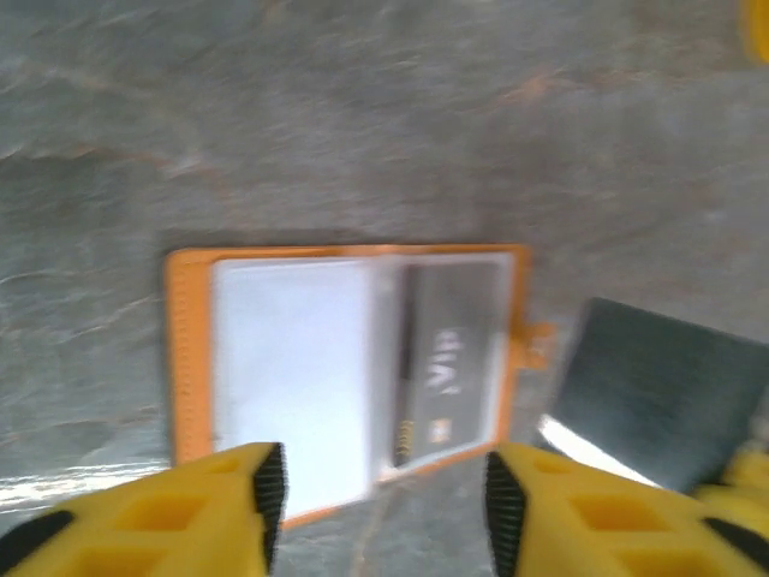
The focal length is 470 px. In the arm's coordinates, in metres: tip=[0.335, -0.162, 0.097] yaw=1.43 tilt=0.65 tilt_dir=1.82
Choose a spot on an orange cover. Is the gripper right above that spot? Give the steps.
Orange cover: at (188, 267)
Going straight down, the gripper lands at: (251, 355)
Gap right in the image ≈ -0.016 m
Gap up in the image ≈ 0.031 m
Image right, in the arm's axes = (cos(yaw), sin(yaw)) = (cos(1.43), sin(1.43)) = (0.140, 0.990)
Image up, in the arm's axes = (-sin(yaw), cos(yaw)) = (-0.990, 0.140)
Move = gap right * image right + gap up * image up = -0.016 * (0.140, 0.990) + 0.031 * (-0.990, 0.140) = (-0.033, -0.011) m
Target = tip + move = (0.335, -0.162) + (-0.033, -0.011) = (0.302, -0.173) m
Length of the move = sqrt((-0.033)^2 + (-0.011)^2) = 0.035 m
Lined up (within 0.02 m)? 0.035 >= 0.02, so no
